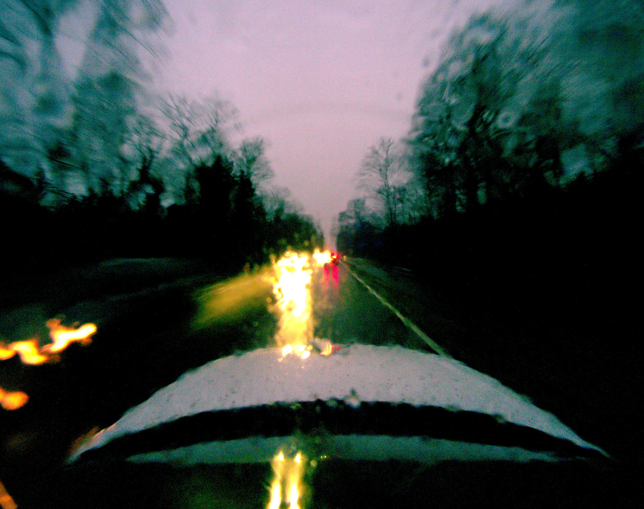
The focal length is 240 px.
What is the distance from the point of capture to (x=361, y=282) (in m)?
13.0

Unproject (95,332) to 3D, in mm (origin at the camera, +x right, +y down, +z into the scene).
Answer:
(-3137, 1077, 3494)

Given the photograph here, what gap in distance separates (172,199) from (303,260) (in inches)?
548

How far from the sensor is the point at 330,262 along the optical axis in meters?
28.8

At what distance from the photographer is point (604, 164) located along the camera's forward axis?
8362 millimetres

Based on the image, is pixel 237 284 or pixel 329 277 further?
pixel 329 277

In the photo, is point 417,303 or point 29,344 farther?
point 417,303

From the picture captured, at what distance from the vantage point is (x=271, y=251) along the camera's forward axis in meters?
48.9

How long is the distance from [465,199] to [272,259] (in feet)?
123

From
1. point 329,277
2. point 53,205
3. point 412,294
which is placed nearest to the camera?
point 412,294

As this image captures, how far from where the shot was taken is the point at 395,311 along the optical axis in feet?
20.7

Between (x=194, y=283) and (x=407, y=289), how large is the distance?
7.90 meters

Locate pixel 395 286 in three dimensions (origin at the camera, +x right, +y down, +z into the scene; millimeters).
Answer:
(3411, 1459, 11179)

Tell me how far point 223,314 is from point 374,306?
4.12 m

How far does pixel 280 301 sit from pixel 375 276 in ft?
29.9

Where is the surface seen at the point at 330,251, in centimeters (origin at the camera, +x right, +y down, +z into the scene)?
(103, -28, 2882)

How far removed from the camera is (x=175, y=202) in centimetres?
2338

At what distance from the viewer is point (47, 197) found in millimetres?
14288

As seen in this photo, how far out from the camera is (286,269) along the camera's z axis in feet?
81.6

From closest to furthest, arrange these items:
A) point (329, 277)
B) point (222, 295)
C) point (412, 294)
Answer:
point (222, 295)
point (412, 294)
point (329, 277)

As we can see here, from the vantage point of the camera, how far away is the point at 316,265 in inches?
1134

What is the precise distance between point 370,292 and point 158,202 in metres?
33.9
